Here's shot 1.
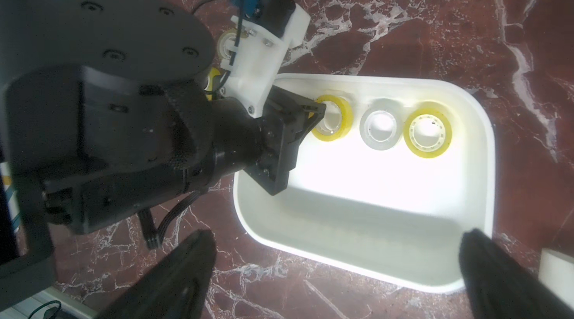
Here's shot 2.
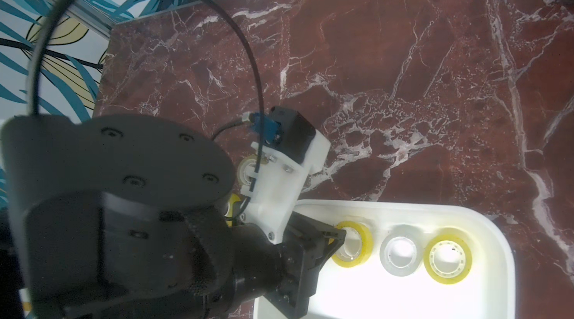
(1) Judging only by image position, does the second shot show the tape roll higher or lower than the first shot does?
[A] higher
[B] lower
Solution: B
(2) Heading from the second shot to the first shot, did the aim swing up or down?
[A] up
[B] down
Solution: B
